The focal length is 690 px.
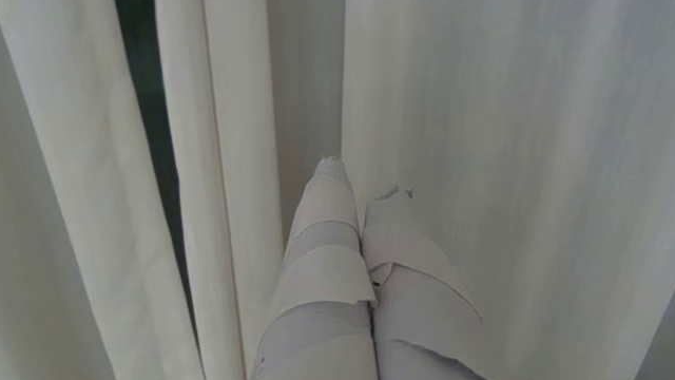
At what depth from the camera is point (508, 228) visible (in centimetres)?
47.8

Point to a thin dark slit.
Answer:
(136, 37)

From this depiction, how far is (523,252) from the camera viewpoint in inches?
19.04

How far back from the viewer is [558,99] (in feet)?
1.39

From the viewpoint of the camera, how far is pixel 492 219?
1.566ft

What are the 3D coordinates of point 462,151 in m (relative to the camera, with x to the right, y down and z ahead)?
(0.080, -0.023, 0.453)

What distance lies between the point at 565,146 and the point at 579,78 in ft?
0.14

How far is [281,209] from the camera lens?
0.44 meters

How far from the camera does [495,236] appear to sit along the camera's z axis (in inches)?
19.05

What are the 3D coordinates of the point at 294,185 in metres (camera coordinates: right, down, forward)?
(-0.028, -0.002, 0.445)

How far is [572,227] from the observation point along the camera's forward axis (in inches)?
18.26

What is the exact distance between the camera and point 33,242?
17.36 inches

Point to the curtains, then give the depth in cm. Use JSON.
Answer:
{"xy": [573, 140], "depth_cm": 43.3}
